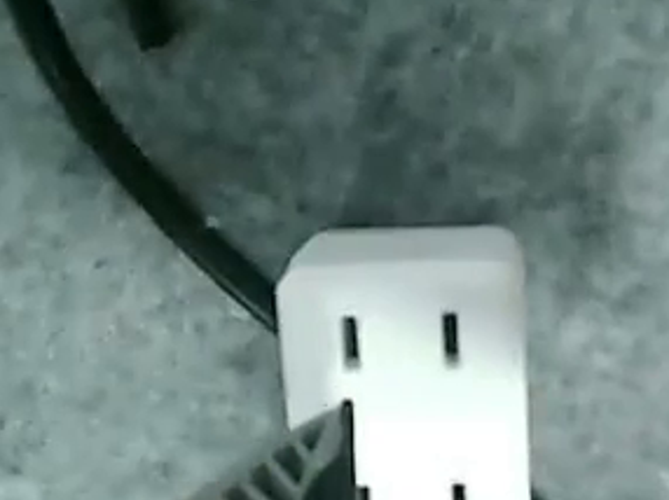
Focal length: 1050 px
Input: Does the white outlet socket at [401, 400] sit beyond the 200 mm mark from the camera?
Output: No
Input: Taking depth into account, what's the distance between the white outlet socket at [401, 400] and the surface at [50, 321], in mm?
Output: 54 mm
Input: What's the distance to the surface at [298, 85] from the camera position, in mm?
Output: 141 mm
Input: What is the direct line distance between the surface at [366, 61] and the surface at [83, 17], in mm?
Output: 37 mm
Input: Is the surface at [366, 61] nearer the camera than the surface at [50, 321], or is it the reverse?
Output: The surface at [366, 61]
